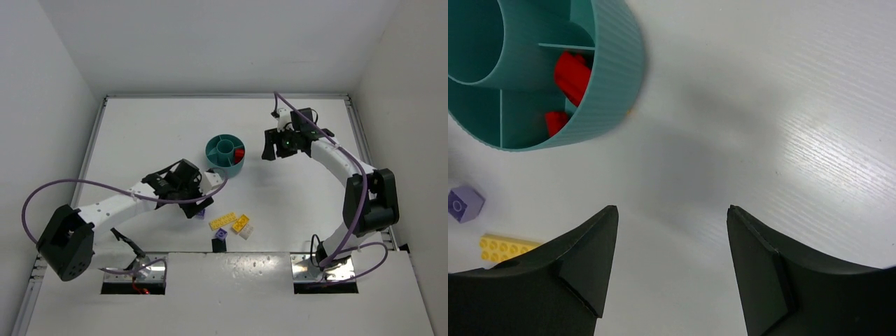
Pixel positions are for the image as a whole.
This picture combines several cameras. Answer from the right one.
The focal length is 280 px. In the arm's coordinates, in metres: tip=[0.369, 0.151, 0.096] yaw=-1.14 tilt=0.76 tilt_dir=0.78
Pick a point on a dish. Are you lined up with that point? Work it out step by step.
Dish: pixel (617, 85)
Where the gripper would land if lowered straight down: (709, 177)
Error right in the image ≈ -0.058 m
Error up in the image ≈ 0.076 m
Image right, in the arm's axes = (cos(yaw), sin(yaw)) = (cos(-1.14), sin(-1.14)) = (0.418, -0.909)
Image up, in the arm's axes = (-sin(yaw), cos(yaw)) = (0.909, 0.418)
Move = error right × image right + error up × image up = -0.058 × (0.418, -0.909) + 0.076 × (0.909, 0.418) = (0.045, 0.084) m
New position = tip + move = (0.369, 0.151) + (0.045, 0.084) = (0.414, 0.235) m
Length of the move = √(0.045² + 0.084²) = 0.095 m
Lined up (within 0.02 m)? 0.095 ≥ 0.02, so no
